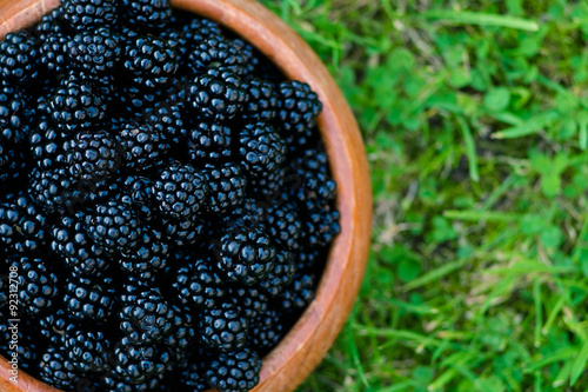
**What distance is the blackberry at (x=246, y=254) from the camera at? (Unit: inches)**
Somewhere near 12.5 in.

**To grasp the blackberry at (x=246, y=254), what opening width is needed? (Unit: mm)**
I'd put it at 21 mm.

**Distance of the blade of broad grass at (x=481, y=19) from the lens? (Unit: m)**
Roughly 0.426 m.

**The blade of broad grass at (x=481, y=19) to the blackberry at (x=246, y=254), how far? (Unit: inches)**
Looks like 7.2 in.

